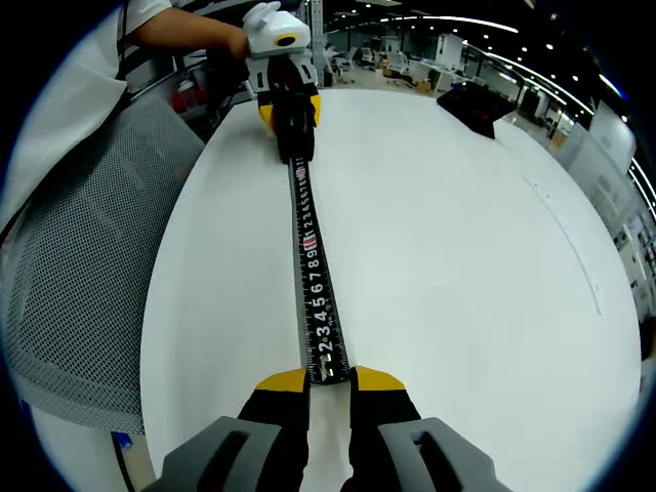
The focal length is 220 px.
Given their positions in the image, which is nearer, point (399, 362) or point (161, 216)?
point (399, 362)

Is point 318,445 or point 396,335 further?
point 396,335

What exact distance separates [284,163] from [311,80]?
0.137 metres

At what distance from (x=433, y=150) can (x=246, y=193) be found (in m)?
0.264

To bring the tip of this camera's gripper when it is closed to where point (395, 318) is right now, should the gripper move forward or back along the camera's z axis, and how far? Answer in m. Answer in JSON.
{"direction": "forward", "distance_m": 0.021}

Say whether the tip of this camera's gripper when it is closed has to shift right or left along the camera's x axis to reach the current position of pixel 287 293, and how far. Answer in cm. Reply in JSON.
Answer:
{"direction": "left", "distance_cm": 3.5}

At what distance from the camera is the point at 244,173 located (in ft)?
0.771

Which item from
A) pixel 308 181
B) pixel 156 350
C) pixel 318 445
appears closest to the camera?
pixel 318 445

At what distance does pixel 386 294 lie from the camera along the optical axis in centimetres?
15.6

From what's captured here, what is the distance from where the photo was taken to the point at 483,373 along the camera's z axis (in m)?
0.119

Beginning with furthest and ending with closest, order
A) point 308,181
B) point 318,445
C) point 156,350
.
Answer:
point 308,181, point 156,350, point 318,445

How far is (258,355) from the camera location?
13.2 cm

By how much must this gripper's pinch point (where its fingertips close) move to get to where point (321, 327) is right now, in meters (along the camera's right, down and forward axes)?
(-0.010, -0.020, 0.005)

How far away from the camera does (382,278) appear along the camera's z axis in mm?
162

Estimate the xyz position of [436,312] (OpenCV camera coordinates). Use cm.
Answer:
(8.0, 3.9, 14.7)

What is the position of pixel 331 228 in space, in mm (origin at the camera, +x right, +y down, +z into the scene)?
(1, -28, 187)

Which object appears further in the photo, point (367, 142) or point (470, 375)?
point (367, 142)

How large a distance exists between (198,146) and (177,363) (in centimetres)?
36.2

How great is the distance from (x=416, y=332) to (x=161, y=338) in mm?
203

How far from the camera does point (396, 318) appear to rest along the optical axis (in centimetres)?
14.6

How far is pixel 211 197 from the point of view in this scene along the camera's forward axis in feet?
0.705

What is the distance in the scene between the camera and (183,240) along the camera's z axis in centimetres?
18.3

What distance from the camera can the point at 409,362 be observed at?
12.9 cm

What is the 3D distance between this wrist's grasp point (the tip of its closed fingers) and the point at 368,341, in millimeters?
26

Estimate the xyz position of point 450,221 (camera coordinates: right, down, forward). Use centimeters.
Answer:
(12.1, -3.8, 19.3)

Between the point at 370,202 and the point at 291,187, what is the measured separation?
83 millimetres

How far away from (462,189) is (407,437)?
265 mm
